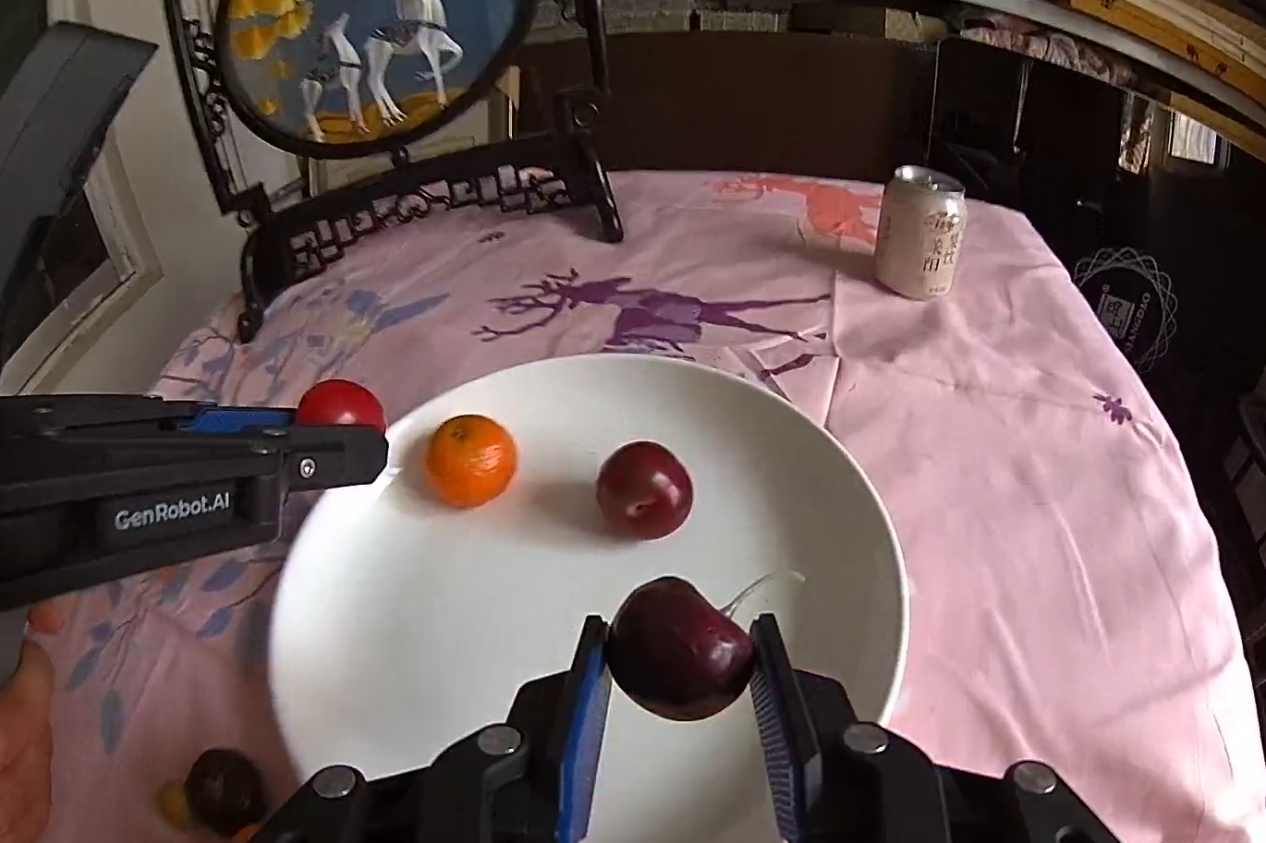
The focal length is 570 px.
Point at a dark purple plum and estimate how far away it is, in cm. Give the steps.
Position in the image: (681, 647)
Endpoints: (620, 607), (732, 703)
Span in the image = √((732 − 620)² + (703 − 607)²) = 148 px
True span ≈ 3.0 cm
Distance = focal length × true span / span in the image = 570 × 3.0 / 148 = 11.6 cm
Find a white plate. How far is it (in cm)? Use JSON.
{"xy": [397, 616], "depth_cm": 22.2}
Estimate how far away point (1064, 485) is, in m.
0.255
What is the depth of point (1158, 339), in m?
0.874
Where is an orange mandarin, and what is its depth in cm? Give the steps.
Position in the image: (470, 459)
Endpoints: (465, 414), (476, 507)
Span in the image = √((476 − 465)² + (507 − 414)²) = 94 px
True span ≈ 4.3 cm
Distance = focal length × true span / span in the image = 570 × 4.3 / 94 = 26.1 cm
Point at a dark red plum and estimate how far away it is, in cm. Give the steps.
Position in the image: (644, 488)
Endpoints: (622, 447), (666, 535)
Span in the image = √((666 − 622)² + (535 − 447)²) = 98 px
True span ≈ 4.0 cm
Distance = focal length × true span / span in the image = 570 × 4.0 / 98 = 23.3 cm
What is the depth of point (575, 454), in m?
0.278
